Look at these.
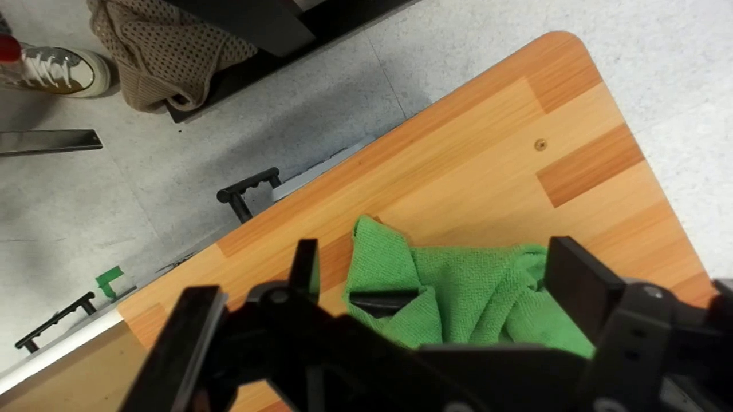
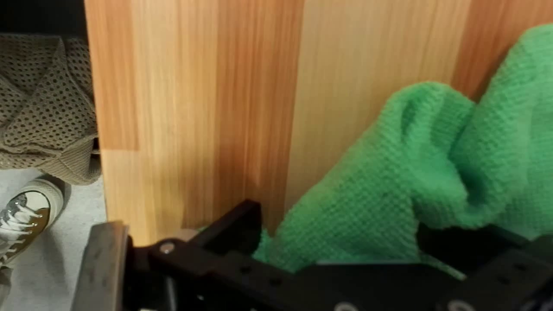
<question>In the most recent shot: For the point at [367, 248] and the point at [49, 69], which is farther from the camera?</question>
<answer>point at [49, 69]</answer>
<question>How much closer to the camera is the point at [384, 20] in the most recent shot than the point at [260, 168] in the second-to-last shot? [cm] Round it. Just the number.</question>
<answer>81</answer>
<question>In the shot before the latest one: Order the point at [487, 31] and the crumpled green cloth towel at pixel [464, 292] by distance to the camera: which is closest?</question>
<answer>crumpled green cloth towel at pixel [464, 292]</answer>
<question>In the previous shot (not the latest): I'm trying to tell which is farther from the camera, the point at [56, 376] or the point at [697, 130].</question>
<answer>point at [697, 130]</answer>
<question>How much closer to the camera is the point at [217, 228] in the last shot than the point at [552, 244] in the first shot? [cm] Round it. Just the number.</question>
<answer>4</answer>
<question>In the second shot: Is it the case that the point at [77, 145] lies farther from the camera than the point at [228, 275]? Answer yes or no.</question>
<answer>Yes</answer>
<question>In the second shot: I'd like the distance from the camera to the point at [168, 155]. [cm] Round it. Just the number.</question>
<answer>14</answer>
